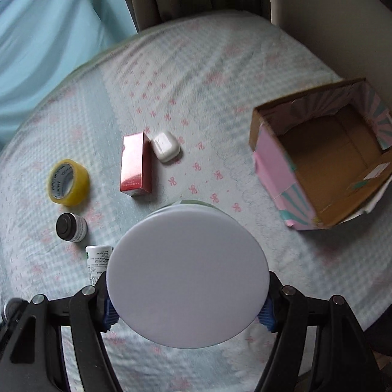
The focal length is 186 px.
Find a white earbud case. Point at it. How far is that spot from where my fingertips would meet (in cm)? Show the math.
Where the fingertips would meet: pixel (188, 257), depth ≈ 12.9 cm
White earbud case: pixel (165, 146), depth ≈ 31.4 cm
Ahead = object depth − fingertip depth = 31.4 − 12.9 = 18.5 cm
Right of the fingertips ≈ -3.9 cm
Down from the fingertips ≈ -14.1 cm
Total distance = √(ahead² + right² + down²) = √(18.5² + (-3.9)² + (-14.1)²) = 23.6 cm
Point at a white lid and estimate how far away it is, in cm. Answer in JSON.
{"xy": [187, 271], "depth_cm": 7.2}
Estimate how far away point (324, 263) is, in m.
0.237
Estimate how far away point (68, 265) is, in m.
0.337
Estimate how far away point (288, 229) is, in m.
0.264
